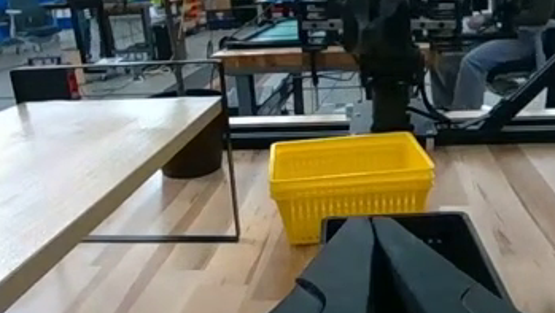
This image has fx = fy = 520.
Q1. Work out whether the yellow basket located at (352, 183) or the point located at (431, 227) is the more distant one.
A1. The yellow basket.

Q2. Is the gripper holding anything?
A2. No, its fingers look closed with nothing visible between them.

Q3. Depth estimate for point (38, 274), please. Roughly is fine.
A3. 23 cm.

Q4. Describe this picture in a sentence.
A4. A yellow plastic basket sits on a wooden surface beside a light wood platform with a thin dark metal frame, with a black gripper in front and a cluttered workshop behind.

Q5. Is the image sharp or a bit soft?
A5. It's a bit soft and low in detail, though the main objects are clear.

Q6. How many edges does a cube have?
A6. Twelve edges

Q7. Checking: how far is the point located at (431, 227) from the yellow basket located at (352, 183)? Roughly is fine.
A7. 10 cm.

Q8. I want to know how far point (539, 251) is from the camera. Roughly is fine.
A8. 45 cm.

